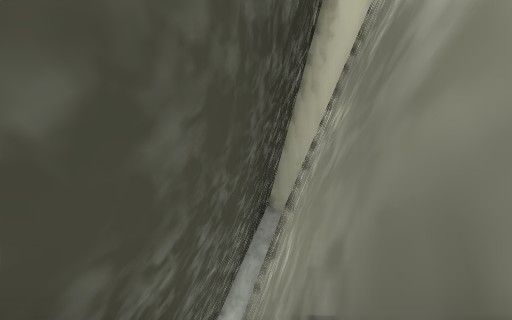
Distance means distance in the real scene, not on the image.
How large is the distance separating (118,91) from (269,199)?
1.107 metres

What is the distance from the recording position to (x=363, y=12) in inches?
16.12

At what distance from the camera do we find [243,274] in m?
0.951

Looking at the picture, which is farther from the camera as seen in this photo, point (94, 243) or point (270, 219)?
point (270, 219)

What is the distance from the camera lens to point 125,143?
0.301ft

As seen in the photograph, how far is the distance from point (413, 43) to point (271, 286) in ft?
0.675

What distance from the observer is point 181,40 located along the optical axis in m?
0.101

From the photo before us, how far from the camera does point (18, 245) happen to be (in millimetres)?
67

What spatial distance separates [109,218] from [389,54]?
6.20 inches

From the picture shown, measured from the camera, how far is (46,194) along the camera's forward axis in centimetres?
6.9

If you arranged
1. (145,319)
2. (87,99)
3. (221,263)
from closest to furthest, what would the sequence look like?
(87,99) < (145,319) < (221,263)

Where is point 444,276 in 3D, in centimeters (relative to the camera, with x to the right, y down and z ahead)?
(2.1, 1.3, 2.1)

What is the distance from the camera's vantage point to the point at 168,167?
13.0cm

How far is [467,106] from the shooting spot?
2.7cm

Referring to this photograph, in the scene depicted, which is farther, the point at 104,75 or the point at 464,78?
the point at 104,75

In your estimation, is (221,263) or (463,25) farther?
(221,263)

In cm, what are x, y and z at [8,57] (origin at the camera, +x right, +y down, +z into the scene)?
(-6.6, -2.7, 5.0)

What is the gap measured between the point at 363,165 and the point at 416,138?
2.4 centimetres

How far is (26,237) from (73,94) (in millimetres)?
55

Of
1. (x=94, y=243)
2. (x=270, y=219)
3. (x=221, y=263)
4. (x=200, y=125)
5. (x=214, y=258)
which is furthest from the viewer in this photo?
(x=270, y=219)

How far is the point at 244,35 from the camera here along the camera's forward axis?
0.160 meters

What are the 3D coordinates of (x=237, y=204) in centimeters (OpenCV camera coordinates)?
(-3.7, 8.9, 37.4)

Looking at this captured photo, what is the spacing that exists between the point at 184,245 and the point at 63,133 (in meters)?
0.171
